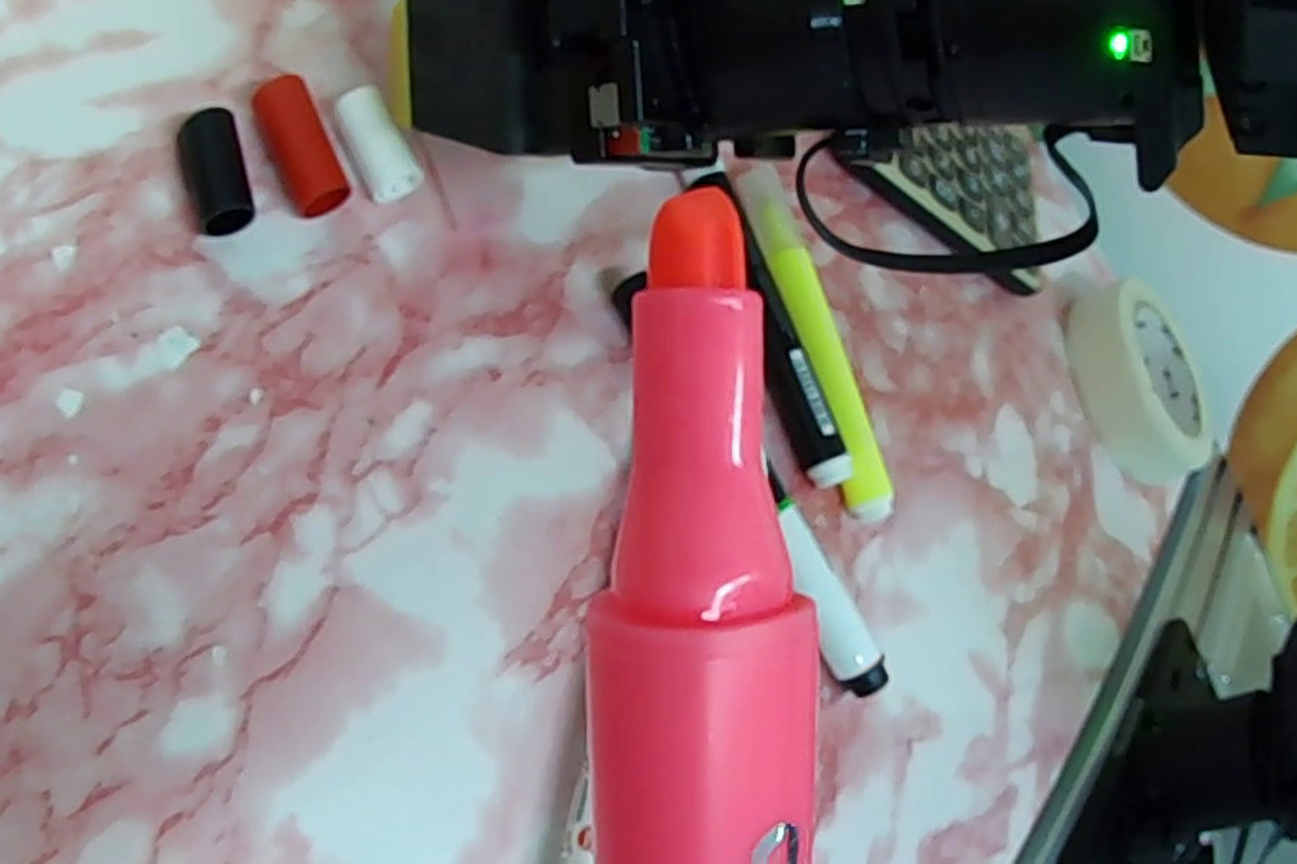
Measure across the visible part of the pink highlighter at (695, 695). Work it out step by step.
True size ≈ 1.4 cm
Edge pixels: (588, 695), (817, 695)
Size in the image = 817 − 588 = 229 px
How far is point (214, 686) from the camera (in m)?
0.18
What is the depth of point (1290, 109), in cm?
14.8
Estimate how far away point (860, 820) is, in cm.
28.6
